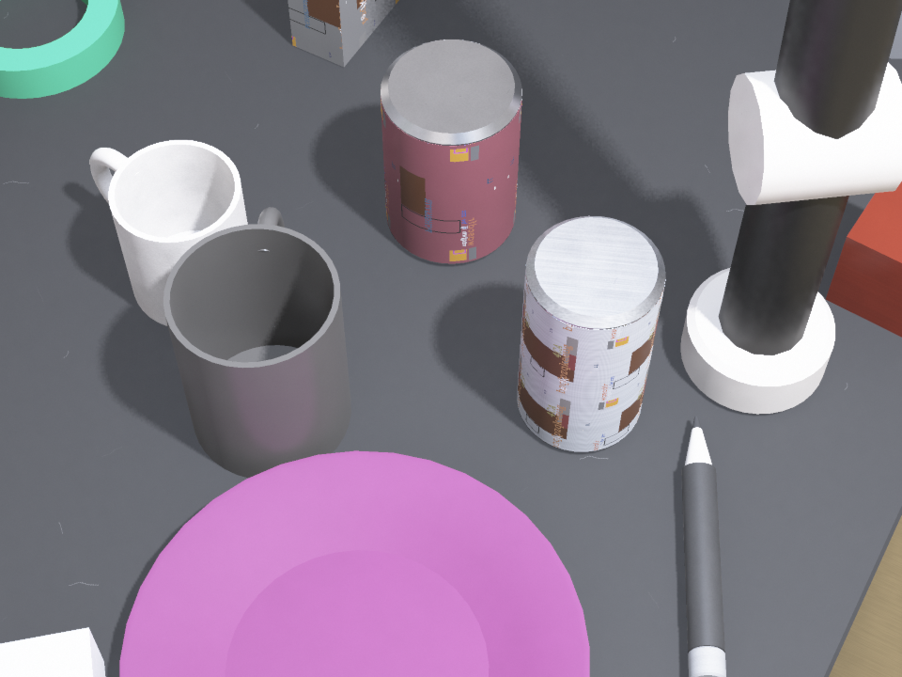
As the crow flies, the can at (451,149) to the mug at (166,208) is 0.175 metres.
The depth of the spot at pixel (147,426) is 0.846 metres.
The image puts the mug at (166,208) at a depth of 0.892 metres.
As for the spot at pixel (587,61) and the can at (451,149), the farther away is the spot at pixel (587,61).
